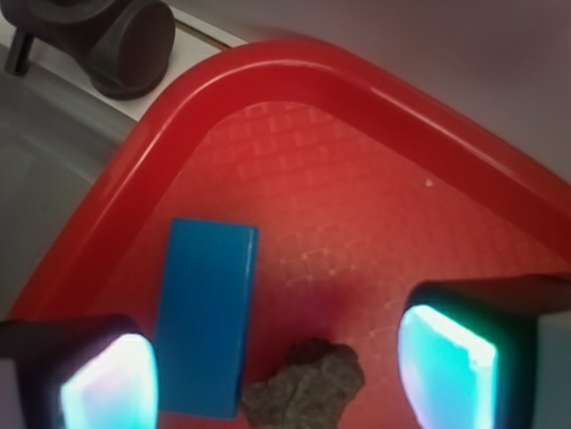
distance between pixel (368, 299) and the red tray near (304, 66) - 96 mm
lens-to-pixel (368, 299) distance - 129 mm
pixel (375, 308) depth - 128 mm
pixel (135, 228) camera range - 127 mm
